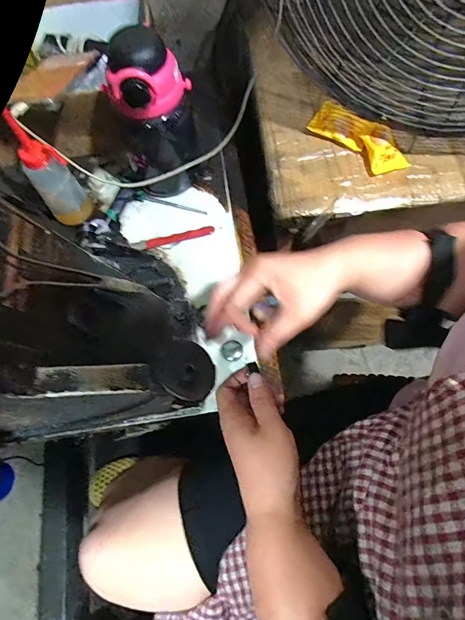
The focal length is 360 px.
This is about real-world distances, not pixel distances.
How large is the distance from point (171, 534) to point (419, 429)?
32.2 cm

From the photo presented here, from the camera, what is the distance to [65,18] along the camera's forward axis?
1.729 ft

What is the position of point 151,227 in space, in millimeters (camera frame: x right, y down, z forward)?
(-113, -114, 498)

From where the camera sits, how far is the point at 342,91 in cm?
47.4

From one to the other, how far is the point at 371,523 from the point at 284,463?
0.083 m

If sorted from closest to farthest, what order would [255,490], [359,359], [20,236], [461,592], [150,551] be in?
[461,592], [20,236], [255,490], [150,551], [359,359]

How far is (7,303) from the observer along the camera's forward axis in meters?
0.224

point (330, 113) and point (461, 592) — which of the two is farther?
point (330, 113)

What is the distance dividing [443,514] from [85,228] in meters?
0.424

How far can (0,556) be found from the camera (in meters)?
0.955

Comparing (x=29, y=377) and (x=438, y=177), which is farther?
(x=438, y=177)

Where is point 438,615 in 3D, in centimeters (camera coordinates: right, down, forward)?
(11.2, 16.7, 19.6)

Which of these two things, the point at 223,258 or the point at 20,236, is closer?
the point at 20,236

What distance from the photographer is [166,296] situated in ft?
1.476

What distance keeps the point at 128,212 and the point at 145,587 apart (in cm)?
46.5

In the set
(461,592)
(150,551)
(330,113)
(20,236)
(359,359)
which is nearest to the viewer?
(461,592)

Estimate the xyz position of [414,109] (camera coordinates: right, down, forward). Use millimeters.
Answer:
(244, -268, 481)

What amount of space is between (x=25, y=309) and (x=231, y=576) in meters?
0.332

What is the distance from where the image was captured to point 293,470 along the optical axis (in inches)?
11.45

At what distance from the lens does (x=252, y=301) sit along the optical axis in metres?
0.318

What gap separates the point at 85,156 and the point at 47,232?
330 mm

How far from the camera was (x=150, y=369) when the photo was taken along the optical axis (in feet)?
0.860

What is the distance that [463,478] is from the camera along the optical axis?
0.209 meters
